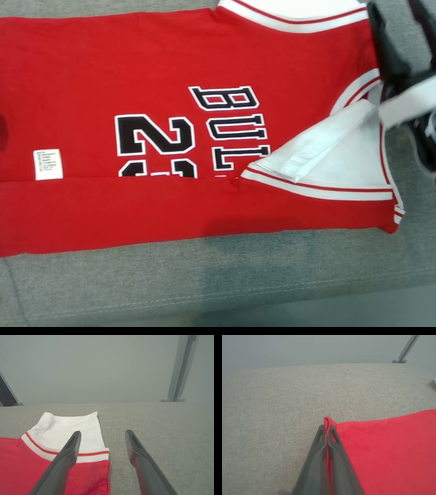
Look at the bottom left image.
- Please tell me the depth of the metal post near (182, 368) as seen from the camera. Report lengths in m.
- About 0.455 meters
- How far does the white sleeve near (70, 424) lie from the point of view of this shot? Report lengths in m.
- About 0.216 meters
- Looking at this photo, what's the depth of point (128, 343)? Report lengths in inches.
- About 17.0 inches
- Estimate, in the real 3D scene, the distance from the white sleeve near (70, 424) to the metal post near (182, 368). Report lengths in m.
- About 0.495 meters
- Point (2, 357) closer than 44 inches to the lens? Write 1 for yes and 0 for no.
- 1
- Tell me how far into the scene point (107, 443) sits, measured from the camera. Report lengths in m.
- About 0.175 meters
